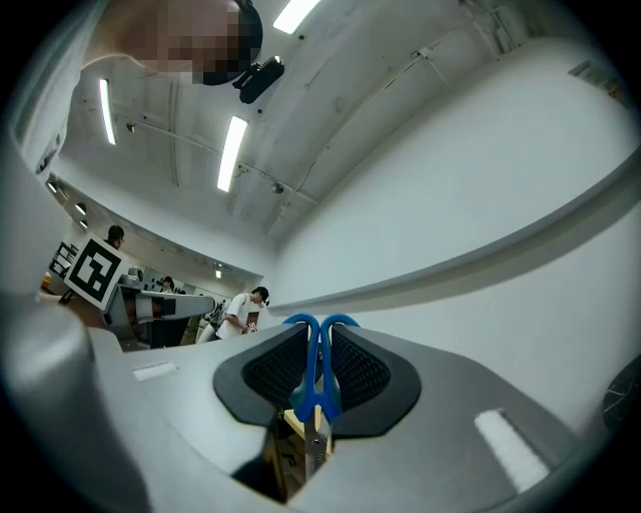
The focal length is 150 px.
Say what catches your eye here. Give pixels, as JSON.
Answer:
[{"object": "scissors", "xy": [315, 387]}]

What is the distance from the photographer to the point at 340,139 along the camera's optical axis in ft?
4.882

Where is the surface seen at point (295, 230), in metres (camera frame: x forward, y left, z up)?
(2.786, 0.492, 0.396)

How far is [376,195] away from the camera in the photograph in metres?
1.233

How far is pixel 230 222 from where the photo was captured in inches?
116.22

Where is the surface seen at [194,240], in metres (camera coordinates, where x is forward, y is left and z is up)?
(2.406, 2.454, 0.213)

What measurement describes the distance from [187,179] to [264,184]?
1.870 meters

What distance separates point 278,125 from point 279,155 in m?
0.430

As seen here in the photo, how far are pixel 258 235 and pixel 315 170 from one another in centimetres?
203.8

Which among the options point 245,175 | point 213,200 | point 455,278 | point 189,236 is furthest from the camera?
point 213,200

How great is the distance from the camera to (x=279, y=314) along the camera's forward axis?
238.9cm

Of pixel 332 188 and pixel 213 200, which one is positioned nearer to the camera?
pixel 332 188

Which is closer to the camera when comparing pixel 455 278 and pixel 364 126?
pixel 455 278

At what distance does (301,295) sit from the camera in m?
1.690

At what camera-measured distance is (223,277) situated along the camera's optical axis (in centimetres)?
543.7

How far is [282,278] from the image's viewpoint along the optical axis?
8.055 feet

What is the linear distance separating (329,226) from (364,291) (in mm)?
914

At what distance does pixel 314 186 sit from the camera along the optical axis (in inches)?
83.07
